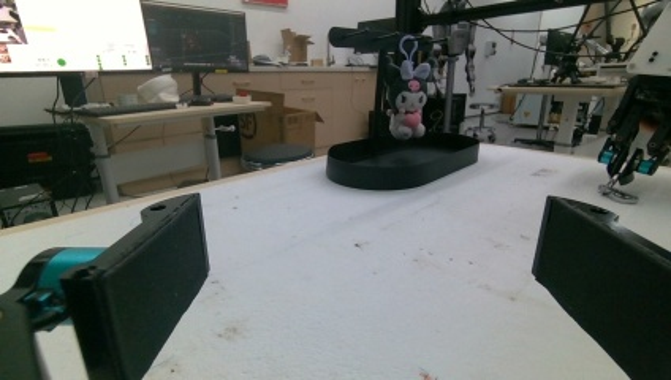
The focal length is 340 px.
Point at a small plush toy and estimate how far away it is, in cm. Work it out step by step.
Position in the image: (404, 78)
Opposite edges: (386, 87), (426, 87)
Size in pixels = 426 − 386 = 40 px
True size ≈ 6.1 cm
Depth = focal length × true size ÷ size in pixels = 340 × 6.1 ÷ 40 = 51.9 cm
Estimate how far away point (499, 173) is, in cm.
48.6
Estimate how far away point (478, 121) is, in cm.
449.9
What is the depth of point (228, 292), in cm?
22.7
